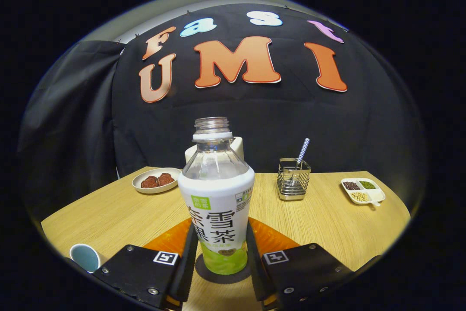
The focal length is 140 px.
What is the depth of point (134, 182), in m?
0.40
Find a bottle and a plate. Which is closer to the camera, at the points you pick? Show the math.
Bottle: at (217, 176), depth ≈ 8.5 cm
Plate: at (173, 171), depth ≈ 48.0 cm
Compare the depths: 8.5 < 48.0
Answer: bottle
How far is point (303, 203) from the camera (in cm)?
26.3
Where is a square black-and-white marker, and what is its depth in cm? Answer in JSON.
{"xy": [276, 257], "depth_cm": 6.1}
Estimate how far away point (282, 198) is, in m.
0.29
